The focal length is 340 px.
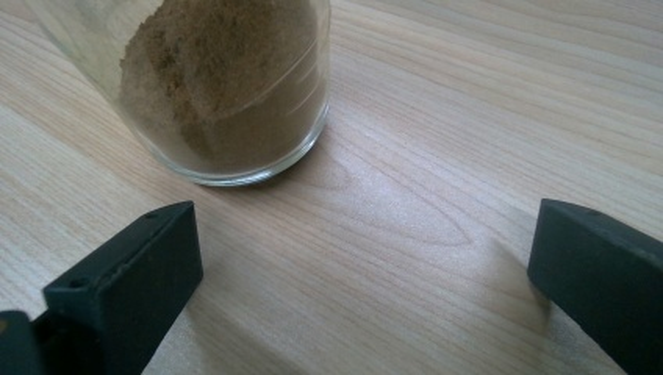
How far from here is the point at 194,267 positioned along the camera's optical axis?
0.083 m

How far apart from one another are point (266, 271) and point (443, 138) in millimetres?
78

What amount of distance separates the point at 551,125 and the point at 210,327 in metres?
0.137

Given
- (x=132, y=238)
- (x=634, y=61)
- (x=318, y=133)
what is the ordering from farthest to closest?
(x=634, y=61)
(x=318, y=133)
(x=132, y=238)

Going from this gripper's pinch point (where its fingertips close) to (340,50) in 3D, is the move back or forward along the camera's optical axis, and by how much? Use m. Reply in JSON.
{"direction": "forward", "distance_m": 0.034}

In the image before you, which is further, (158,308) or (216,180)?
(216,180)

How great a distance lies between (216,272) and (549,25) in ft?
0.575

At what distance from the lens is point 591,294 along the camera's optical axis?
2.69 inches

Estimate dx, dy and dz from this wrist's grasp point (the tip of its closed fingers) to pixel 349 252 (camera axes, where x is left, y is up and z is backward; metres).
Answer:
(0.003, -0.014, 0.007)

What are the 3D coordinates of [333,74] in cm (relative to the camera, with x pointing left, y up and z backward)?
(-0.1, 4.7, -14.0)

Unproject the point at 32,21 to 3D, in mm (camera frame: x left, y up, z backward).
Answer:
(138, 77, -156)

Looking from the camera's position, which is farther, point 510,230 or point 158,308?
point 510,230

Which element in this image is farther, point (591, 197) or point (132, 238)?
point (591, 197)

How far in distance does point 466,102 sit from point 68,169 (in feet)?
0.489

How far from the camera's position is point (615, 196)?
0.114 m

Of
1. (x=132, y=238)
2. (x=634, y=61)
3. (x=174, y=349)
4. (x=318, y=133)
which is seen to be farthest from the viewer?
(x=634, y=61)

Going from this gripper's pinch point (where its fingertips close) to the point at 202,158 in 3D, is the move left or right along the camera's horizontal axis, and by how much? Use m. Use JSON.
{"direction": "left", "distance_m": 0.044}

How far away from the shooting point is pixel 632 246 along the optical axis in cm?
6.1

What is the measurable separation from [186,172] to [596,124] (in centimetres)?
14.8

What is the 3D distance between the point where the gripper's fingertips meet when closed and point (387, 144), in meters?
0.027

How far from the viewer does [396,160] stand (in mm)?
121

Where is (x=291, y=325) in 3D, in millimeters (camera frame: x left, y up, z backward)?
(11, -39, -95)

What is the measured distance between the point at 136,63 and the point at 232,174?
0.043m

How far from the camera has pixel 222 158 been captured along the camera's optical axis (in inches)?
3.69

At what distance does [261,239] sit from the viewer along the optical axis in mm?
107

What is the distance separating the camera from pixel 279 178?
11.7cm

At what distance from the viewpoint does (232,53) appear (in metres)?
0.068
